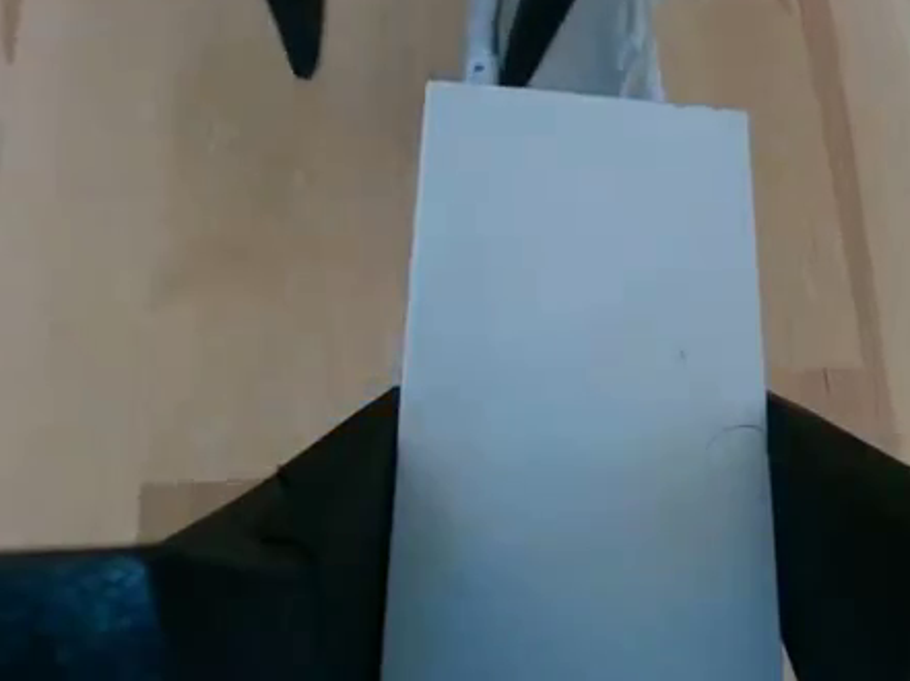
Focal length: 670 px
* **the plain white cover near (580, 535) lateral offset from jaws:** 0.4 cm left
